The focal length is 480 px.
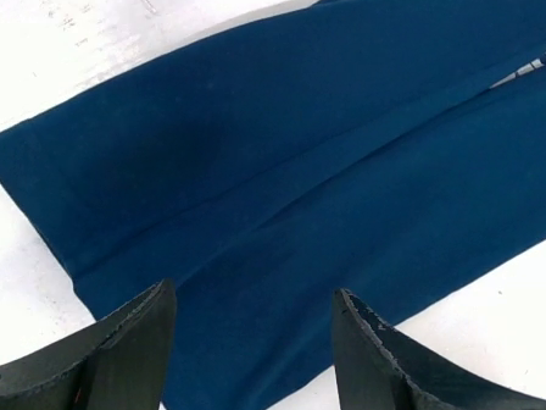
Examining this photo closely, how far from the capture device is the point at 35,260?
243 millimetres

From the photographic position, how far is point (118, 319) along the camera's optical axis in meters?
0.109

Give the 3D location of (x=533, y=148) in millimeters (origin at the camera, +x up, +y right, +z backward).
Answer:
(36, 168, -309)

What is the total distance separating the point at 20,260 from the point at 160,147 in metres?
0.093

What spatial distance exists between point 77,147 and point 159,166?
0.039 metres

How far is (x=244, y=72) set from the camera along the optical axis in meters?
0.247

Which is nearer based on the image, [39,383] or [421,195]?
[39,383]

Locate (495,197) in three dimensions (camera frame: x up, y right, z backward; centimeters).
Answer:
(0.5, 14.4, -30.8)

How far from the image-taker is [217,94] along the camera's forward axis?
24.5 cm

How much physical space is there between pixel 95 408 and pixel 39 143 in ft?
0.573

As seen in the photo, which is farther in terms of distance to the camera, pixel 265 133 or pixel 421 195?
pixel 421 195

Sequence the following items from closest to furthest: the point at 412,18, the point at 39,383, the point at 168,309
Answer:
1. the point at 39,383
2. the point at 168,309
3. the point at 412,18

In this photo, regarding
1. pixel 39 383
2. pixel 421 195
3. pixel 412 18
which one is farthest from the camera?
pixel 421 195

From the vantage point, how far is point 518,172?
310mm

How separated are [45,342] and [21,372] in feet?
0.647

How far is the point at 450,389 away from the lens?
0.238ft

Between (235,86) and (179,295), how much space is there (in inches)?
4.59

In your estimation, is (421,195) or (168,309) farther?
(421,195)

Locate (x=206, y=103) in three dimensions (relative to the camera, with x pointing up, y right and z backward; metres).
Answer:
(0.051, -0.033, -0.243)

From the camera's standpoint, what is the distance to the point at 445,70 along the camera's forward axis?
0.915ft

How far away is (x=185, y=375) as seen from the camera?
27.4 centimetres

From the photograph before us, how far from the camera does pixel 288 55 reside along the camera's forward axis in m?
0.252

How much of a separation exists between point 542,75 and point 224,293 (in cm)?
23.9
